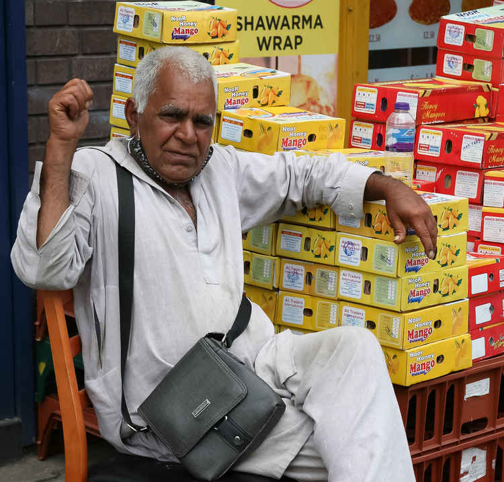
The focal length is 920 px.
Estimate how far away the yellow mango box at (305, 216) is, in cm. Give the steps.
Endpoints: (283, 217), (335, 226)
Actual span: about 19.6 cm
Span in the image = sqrt((335 - 283)^2 + (226 - 217)^2) = 53 px
Depth = focal length * actual span / span in the image = 920 * 19.6 / 53 = 340.2 cm
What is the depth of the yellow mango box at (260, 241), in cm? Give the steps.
Endpoints: (242, 239), (275, 239)
Actual span: about 12.7 cm
Span in the image = 275 - 242 = 33 px
Depth = focal length * actual span / span in the image = 920 * 12.7 / 33 = 354.1 cm
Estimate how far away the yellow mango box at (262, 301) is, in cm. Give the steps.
Endpoints: (244, 284), (275, 317)
Actual span: about 17.5 cm
Span in the image = sqrt((275 - 244)^2 + (317 - 284)^2) = 45 px
Depth = focal length * actual span / span in the image = 920 * 17.5 / 45 = 357.8 cm
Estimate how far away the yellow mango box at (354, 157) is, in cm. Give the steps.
Endpoints: (316, 151), (384, 165)
Actual span: about 26.2 cm
Span in the image = sqrt((384 - 316)^2 + (165 - 151)^2) = 69 px
Depth = focal length * actual span / span in the image = 920 * 26.2 / 69 = 349.3 cm
